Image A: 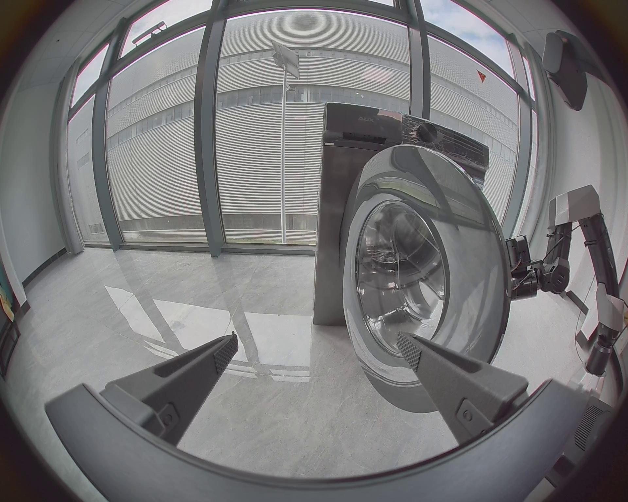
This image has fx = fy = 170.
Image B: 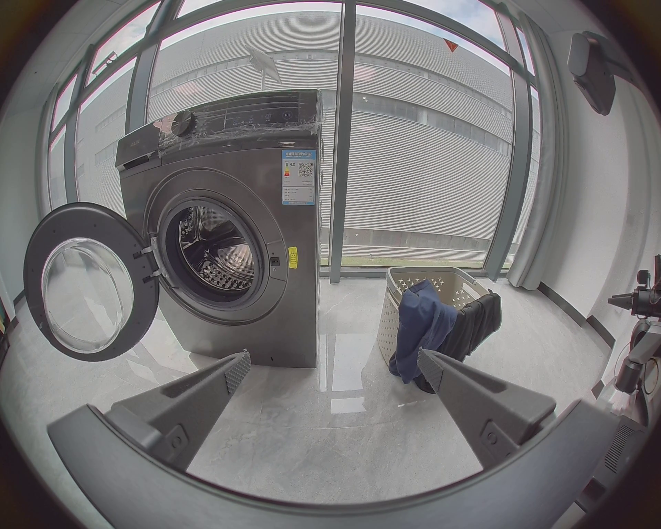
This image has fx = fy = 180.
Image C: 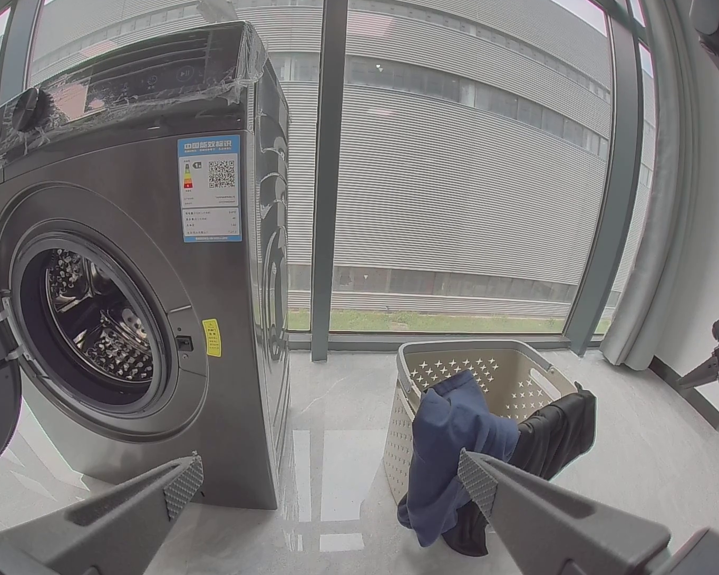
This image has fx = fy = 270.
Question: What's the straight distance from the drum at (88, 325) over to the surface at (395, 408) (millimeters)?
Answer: ~742mm

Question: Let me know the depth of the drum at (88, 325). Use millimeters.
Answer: ~441mm

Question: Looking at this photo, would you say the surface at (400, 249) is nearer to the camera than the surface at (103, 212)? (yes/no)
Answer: No

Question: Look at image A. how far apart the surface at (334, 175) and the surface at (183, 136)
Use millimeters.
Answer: ~1331mm

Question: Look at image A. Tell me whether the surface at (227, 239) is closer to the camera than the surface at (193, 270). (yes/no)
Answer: No

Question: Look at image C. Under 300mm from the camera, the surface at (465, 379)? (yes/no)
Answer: No

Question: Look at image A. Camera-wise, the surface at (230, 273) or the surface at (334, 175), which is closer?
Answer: The surface at (334, 175)

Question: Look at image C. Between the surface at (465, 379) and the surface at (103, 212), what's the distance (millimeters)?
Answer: ~589mm

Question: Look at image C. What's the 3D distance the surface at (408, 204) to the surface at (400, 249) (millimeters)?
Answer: ~189mm

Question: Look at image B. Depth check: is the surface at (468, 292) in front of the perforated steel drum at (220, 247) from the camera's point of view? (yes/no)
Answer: No

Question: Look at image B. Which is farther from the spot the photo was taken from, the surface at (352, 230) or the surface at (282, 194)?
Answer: The surface at (352, 230)

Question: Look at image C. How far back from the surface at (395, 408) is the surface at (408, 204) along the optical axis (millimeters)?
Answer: ~521mm

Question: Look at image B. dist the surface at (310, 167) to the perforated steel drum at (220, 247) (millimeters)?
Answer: ~417mm

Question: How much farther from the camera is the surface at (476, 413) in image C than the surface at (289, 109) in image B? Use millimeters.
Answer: 106mm

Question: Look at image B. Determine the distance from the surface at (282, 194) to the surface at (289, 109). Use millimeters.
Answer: ~171mm

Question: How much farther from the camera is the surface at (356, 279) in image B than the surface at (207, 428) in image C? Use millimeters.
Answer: 911mm

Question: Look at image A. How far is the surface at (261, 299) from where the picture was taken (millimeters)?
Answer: ~894mm

